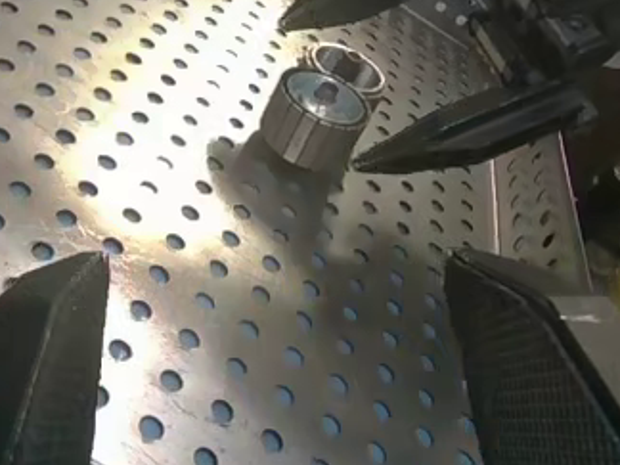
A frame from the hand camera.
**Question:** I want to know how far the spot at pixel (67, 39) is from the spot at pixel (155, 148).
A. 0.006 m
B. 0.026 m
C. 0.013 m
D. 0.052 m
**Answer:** D.

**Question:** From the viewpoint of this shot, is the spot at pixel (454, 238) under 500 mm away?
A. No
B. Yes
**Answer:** B.

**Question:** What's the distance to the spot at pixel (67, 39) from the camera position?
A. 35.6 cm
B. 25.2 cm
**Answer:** B.

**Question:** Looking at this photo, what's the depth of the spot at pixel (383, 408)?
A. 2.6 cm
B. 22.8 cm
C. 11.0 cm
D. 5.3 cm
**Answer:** B.

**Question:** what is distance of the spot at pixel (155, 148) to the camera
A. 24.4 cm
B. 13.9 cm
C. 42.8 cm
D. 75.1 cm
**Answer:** A.

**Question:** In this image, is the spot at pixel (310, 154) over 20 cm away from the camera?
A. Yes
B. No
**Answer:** A.

